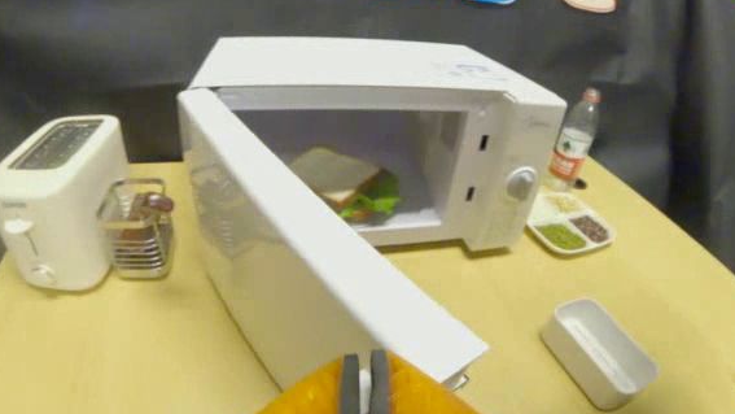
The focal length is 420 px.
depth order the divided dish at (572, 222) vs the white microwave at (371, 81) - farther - the divided dish
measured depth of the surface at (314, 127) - 0.65 m
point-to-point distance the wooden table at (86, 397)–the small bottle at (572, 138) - 0.87 m
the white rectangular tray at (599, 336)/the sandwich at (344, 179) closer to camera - the white rectangular tray
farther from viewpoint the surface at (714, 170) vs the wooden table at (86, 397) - the surface at (714, 170)
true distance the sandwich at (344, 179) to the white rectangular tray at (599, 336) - 0.43 m
